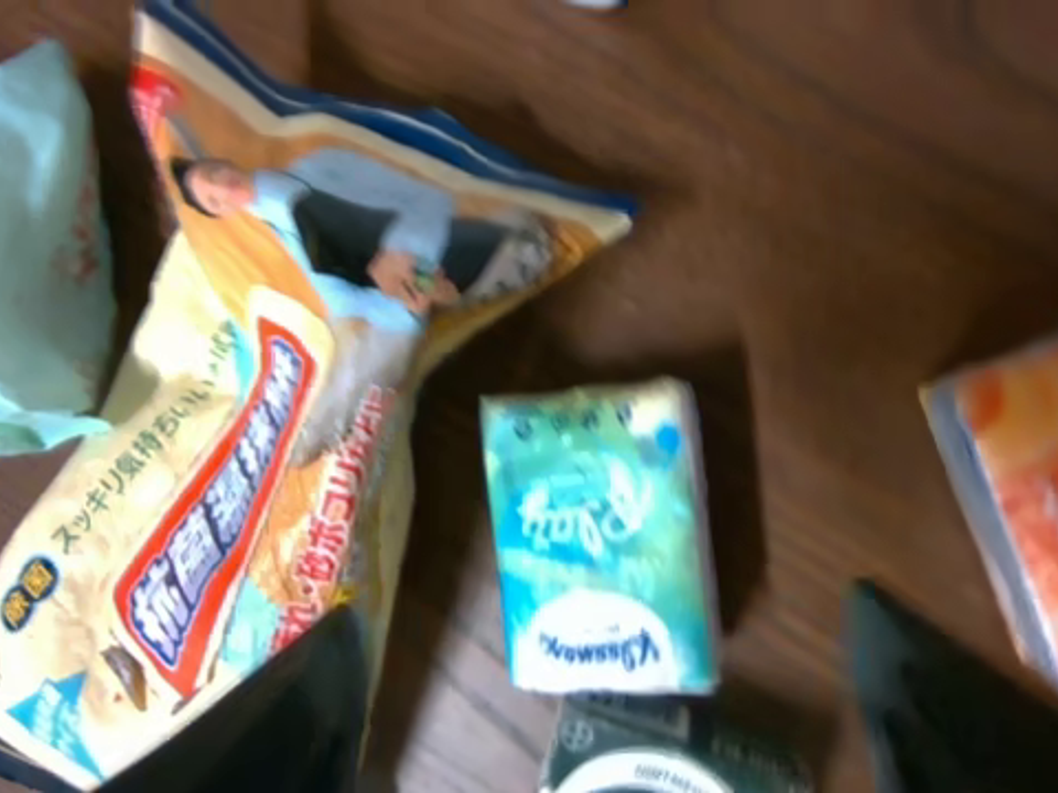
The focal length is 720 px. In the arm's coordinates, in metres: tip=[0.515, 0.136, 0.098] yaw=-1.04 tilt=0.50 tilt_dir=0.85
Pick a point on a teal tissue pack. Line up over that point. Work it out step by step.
Teal tissue pack: pixel (589, 448)
Spot straight below the gripper: (639, 559)
Gap right in the picture ≈ -0.012 m
Gap up in the picture ≈ 0.025 m
Picture right, in the arm's axes = (cos(yaw), sin(yaw)) = (cos(-1.04), sin(-1.04)) = (0.506, -0.862)
Picture up, in the arm's axes = (-sin(yaw), cos(yaw)) = (0.862, 0.506)
Move = gap right × picture right + gap up × picture up = -0.012 × (0.506, -0.862) + 0.025 × (0.862, 0.506) = (0.015, 0.023) m
Target = tip + move = (0.515, 0.136) + (0.015, 0.023) = (0.530, 0.159) m
Distance to move = √(0.015² + 0.023²) = 0.027 m
Lined up before moving (within 0.02 m)? 0.027 ≥ 0.02, so no
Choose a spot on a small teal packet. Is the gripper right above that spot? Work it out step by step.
Small teal packet: pixel (12, 263)
Spot straight below the gripper: (639, 559)
Gap right in the picture ≈ -0.170 m
Gap up in the picture ≈ 0.073 m
Picture right, in the arm's axes = (cos(yaw), sin(yaw)) = (cos(-1.04), sin(-1.04)) = (0.506, -0.862)
Picture up, in the arm's axes = (-sin(yaw), cos(yaw)) = (0.862, 0.506)
Move = gap right × picture right + gap up × picture up = -0.170 × (0.506, -0.862) + 0.073 × (0.862, 0.506) = (-0.023, 0.183) m
Target = tip + move = (0.515, 0.136) + (-0.023, 0.183) = (0.492, 0.319) m
Distance to move = √((-0.023)² + 0.183²) = 0.184 m
Lined up (within 0.02 m)? 0.184 ≥ 0.02, so no
